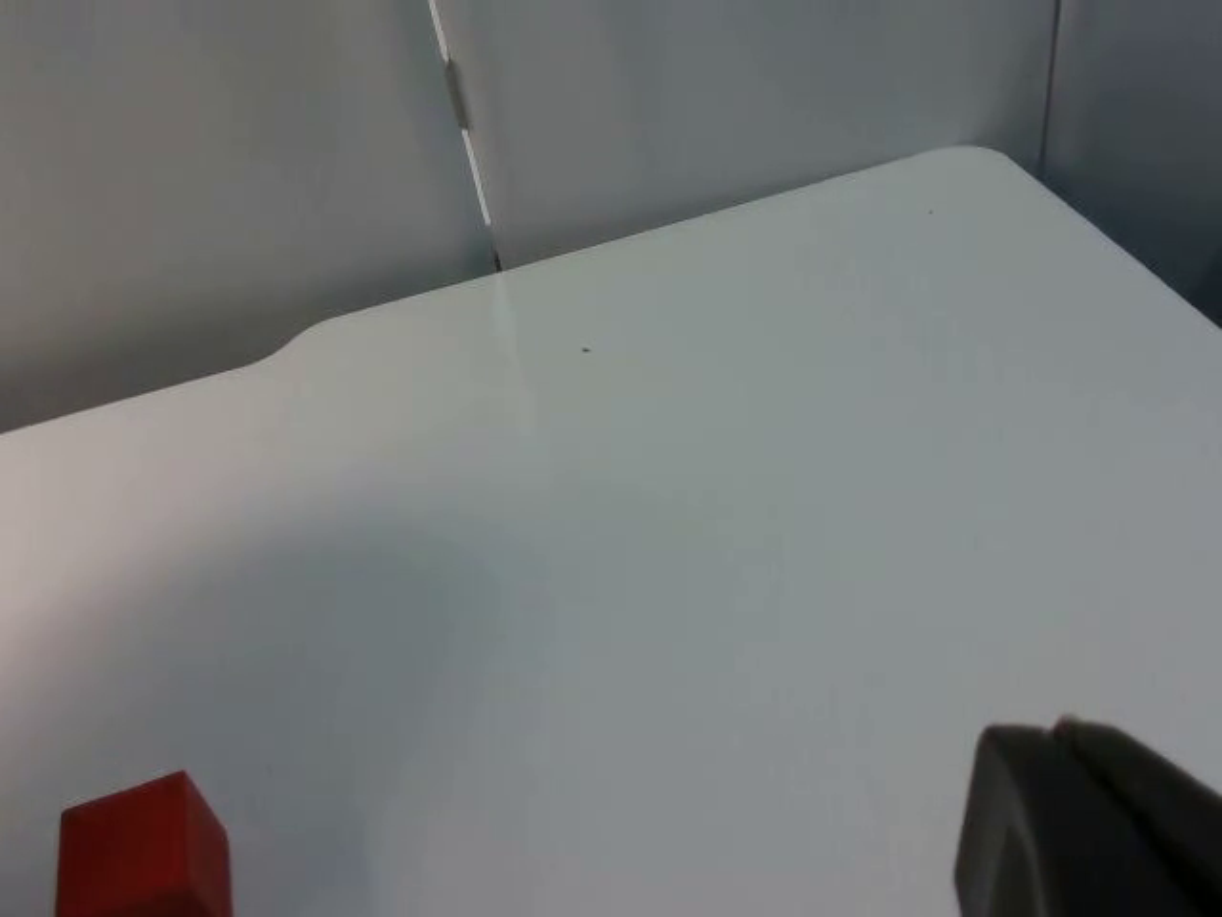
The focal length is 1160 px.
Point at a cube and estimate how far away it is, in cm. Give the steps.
Position in the image: (146, 854)
Edge pixels: (60, 844), (228, 844)
Size in the image = 228 - 60 = 168 px
True size: about 6.2 cm
Distance = focal length * true size / size in the image = 1160 * 6.2 / 168 = 42.8 cm
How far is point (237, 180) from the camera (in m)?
0.73
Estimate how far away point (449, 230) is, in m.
0.79
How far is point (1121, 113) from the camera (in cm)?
81.9
